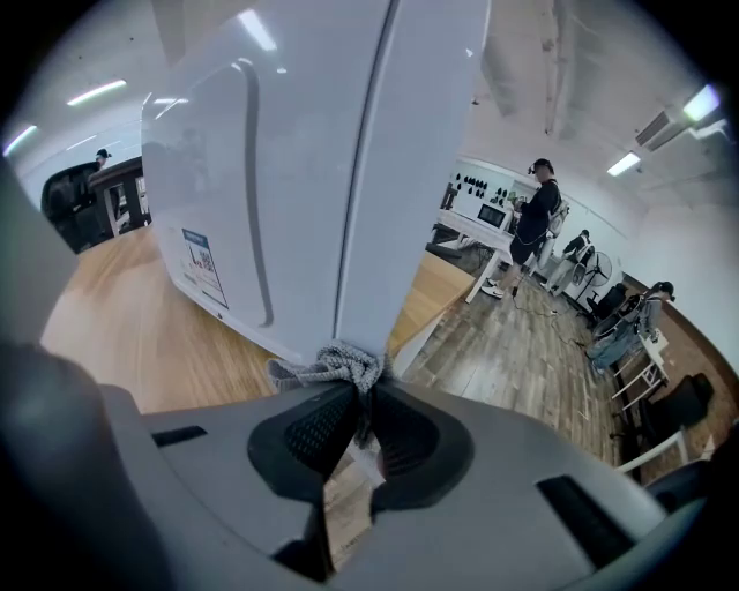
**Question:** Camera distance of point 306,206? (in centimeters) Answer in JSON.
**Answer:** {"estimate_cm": 7.6}

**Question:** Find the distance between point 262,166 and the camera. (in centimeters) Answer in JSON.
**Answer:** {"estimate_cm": 6.9}

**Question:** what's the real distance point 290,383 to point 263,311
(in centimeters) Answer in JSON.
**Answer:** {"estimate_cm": 5.6}

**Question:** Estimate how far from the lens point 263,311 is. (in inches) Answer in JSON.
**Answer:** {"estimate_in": 4.7}

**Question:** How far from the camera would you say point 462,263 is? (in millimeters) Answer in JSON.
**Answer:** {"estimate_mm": 2756}

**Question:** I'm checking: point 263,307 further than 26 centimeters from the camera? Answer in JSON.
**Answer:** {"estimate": false}

